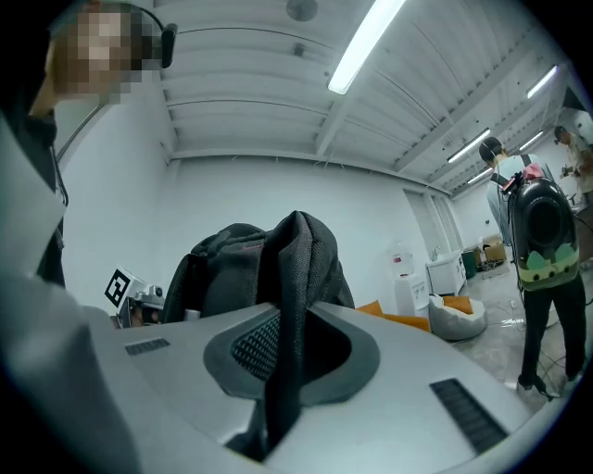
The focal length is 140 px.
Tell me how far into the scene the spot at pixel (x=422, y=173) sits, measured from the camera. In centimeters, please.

287.5

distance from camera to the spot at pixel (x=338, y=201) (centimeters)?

192.6

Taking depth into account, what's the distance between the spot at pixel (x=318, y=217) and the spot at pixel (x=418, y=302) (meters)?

1.680

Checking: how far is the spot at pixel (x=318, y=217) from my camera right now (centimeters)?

173.6

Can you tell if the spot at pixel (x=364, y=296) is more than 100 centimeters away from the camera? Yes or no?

yes

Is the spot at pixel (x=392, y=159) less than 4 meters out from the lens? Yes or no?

yes

